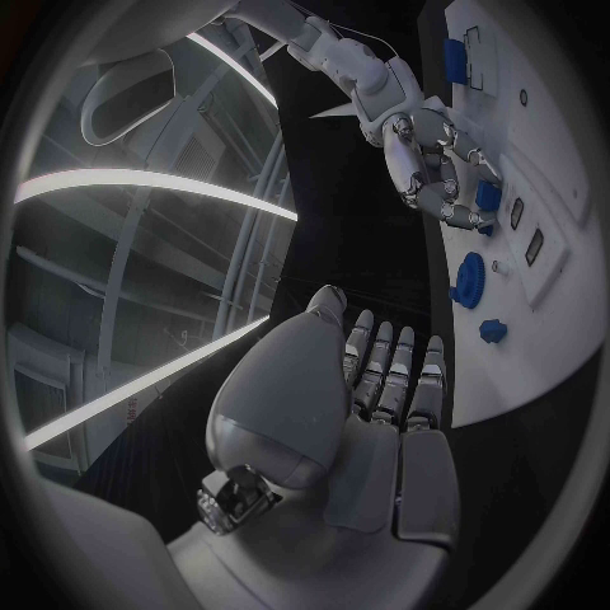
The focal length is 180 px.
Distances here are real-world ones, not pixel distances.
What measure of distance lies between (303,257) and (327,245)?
23.7 cm

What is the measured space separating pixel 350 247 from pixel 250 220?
62.32 inches

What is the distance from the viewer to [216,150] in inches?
77.46

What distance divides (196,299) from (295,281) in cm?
150.0

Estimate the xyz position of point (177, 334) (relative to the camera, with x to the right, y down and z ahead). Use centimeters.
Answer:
(-175.3, 28.6, 189.4)

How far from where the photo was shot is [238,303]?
7.371 ft

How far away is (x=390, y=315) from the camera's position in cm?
102.6

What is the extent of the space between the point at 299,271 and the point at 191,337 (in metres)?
1.706

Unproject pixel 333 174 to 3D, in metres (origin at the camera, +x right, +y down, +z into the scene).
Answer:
(0.208, -0.880, 1.242)

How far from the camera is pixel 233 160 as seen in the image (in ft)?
6.914

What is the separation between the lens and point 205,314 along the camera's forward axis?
6.940ft

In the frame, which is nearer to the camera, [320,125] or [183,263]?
[320,125]

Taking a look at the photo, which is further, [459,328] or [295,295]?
[295,295]

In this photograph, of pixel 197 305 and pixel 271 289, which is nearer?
pixel 197 305

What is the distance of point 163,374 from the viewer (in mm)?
1118

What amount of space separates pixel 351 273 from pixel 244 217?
1.952 m

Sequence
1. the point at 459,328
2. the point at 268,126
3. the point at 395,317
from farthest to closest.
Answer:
the point at 268,126 > the point at 395,317 > the point at 459,328

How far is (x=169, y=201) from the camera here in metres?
1.557

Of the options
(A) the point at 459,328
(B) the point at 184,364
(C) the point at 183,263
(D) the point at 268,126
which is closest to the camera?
(A) the point at 459,328

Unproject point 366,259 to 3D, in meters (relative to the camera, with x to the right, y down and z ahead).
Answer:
(0.446, -0.296, 1.247)

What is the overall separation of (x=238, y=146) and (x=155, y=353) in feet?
8.767

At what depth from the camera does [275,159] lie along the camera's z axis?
2306 millimetres

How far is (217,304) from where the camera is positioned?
7.277ft
